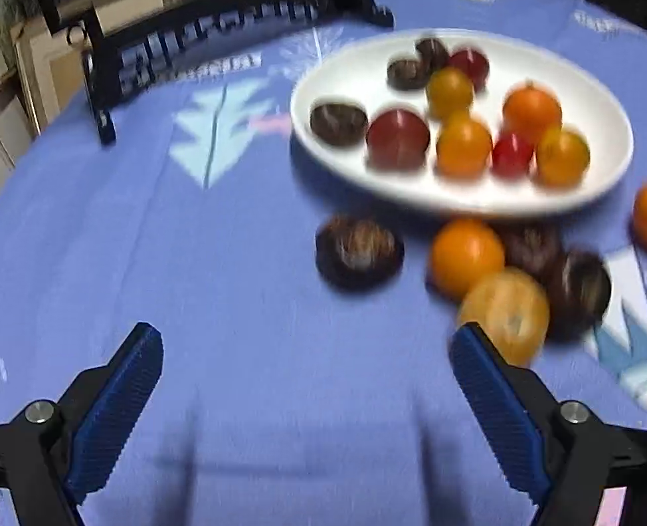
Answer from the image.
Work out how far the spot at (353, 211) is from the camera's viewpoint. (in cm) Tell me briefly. About 24.4 centimetres.
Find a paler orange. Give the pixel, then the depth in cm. (505, 315), 14.9 centimetres
